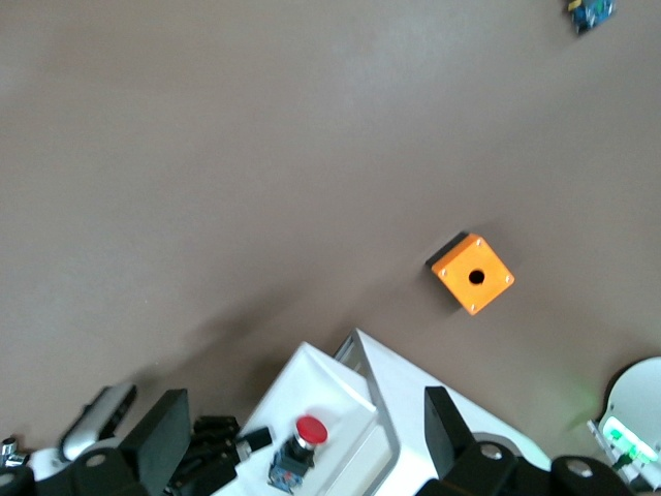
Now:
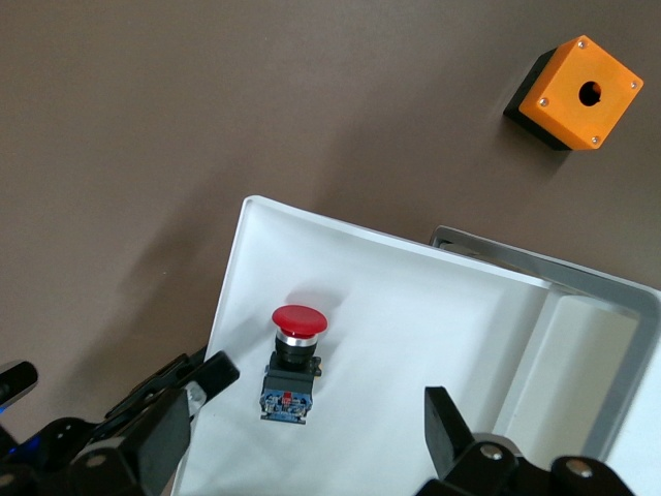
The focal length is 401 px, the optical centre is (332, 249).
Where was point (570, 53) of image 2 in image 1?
[470, 246]
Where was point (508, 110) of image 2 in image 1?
[429, 261]
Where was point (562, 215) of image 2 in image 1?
[449, 345]
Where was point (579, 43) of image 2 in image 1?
[478, 242]
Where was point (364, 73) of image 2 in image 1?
[332, 207]
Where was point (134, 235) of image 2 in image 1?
[134, 268]
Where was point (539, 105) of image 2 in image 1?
[441, 274]
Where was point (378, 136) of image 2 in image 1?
[330, 253]
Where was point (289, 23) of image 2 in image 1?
[290, 159]
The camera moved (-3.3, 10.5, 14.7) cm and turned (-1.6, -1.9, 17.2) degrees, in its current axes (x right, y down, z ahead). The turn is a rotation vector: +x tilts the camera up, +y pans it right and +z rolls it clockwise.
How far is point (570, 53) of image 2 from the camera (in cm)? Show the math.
Match in image 1: (470, 246)
Lens distortion: small
Without the rotation = (470, 246) rotated by (1.6, 1.9, -17.2) degrees = (476, 192)
Shift in y = 192 - 53 = 139 px
Pixels from centre = 192 - 249 = -57 px
Depth = (focal length · move down - pixels from centre · move ahead) / shift = (401 · 10.5 - (-57) · 14.7) / 139 = (4210.5 - (-837.9)) / 139 = 5048.4 / 139 = 36.3 cm
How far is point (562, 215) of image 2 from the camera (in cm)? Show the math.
Match in image 1: (449, 345)
Lens distortion: small
Without the rotation = (449, 345) rotated by (1.6, 1.9, -17.2) degrees = (485, 293)
Shift in y = 293 - 215 = 78 px
Pixels from centre = 293 - 249 = 44 px
Depth = (focal length · move down - pixels from centre · move ahead) / shift = (401 · 10.5 - 44 · 14.7) / 78 = (4210.5 - 646.8) / 78 = 3563.7 / 78 = 45.7 cm
